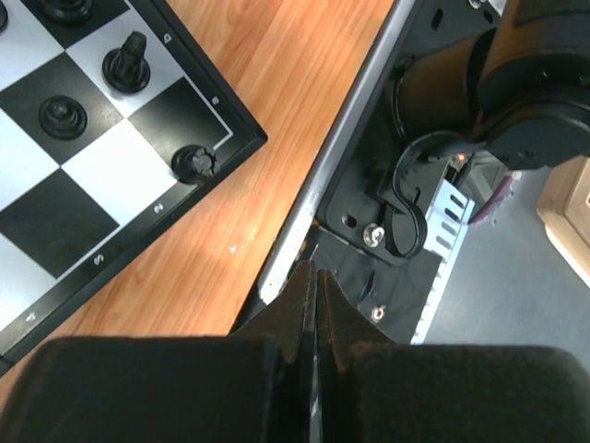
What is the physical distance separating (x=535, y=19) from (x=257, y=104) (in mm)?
129

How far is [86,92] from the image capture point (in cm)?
16.2

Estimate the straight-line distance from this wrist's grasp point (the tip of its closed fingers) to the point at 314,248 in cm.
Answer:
8.1

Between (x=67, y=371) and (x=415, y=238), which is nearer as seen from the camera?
(x=67, y=371)

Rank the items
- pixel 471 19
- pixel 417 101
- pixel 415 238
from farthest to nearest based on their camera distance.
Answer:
1. pixel 471 19
2. pixel 415 238
3. pixel 417 101

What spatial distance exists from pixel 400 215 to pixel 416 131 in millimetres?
52

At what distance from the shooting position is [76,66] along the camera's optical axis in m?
0.160

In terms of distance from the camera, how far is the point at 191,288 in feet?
0.657

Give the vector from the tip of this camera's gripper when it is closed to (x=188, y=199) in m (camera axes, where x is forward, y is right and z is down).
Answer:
(0.032, -0.055, -0.030)

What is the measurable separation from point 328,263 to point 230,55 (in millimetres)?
124

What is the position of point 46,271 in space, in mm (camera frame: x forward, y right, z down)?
(159, -97, 20)

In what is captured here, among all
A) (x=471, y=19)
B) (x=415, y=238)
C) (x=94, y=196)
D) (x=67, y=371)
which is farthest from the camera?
(x=471, y=19)

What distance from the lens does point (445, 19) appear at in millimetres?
259

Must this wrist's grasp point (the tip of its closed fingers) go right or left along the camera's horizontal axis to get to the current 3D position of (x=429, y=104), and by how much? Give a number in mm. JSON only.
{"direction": "right", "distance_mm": 64}

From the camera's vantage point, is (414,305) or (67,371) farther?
(414,305)

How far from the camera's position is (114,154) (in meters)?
0.167

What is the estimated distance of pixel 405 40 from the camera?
244mm

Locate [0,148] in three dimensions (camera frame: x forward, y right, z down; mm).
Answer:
(151, -107, -27)

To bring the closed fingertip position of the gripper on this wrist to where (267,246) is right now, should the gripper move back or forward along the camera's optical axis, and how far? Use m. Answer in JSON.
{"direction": "forward", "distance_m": 0.069}

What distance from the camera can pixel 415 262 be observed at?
0.858 feet

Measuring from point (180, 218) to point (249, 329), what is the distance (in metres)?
0.123

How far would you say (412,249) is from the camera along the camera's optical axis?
0.808 ft

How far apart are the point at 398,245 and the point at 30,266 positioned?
0.616 ft

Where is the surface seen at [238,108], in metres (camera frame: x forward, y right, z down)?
(0.190, -0.026, -0.053)

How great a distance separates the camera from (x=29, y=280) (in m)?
0.157

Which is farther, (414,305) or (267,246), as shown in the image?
(414,305)

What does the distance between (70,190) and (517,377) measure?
0.170 metres
